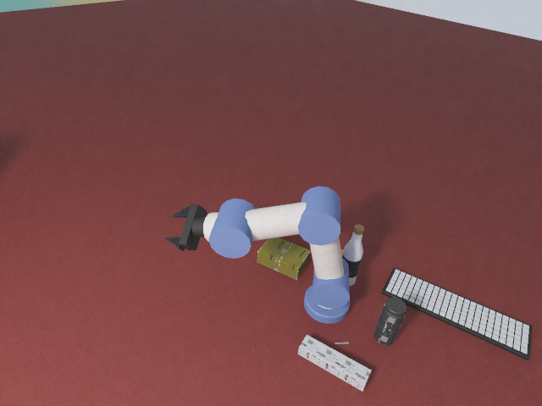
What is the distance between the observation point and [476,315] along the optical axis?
1.205 meters

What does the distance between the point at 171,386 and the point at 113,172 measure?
106.7 centimetres

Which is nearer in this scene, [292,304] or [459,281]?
[292,304]

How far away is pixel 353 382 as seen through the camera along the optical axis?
1.011m

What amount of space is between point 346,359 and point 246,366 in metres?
0.270

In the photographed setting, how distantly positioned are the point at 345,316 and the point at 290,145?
42.35 inches

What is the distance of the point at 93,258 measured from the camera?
4.364 ft

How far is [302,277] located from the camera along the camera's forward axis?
131.4 cm

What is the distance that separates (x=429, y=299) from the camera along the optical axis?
1247mm

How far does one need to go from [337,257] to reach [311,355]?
0.901 ft

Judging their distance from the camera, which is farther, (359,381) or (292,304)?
(292,304)

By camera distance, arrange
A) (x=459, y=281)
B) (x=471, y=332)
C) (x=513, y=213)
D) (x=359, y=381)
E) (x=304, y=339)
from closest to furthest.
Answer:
(x=359, y=381) → (x=304, y=339) → (x=471, y=332) → (x=459, y=281) → (x=513, y=213)

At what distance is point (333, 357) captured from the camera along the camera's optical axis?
41.02 inches

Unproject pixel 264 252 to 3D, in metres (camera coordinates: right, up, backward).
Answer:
(-0.022, -0.168, -1.318)

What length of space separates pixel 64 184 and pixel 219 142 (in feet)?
2.466

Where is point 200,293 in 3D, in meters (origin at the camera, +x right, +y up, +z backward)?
(-0.225, -0.287, -1.236)

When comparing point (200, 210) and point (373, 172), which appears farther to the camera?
point (373, 172)

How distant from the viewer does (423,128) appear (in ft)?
7.527

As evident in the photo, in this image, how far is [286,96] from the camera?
2.563 m

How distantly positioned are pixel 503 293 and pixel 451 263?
18.2 centimetres

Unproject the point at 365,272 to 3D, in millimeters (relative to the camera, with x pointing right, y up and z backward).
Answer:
(326, -241, -1345)

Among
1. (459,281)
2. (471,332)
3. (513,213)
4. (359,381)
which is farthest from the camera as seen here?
(513,213)

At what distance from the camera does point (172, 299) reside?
1212 millimetres
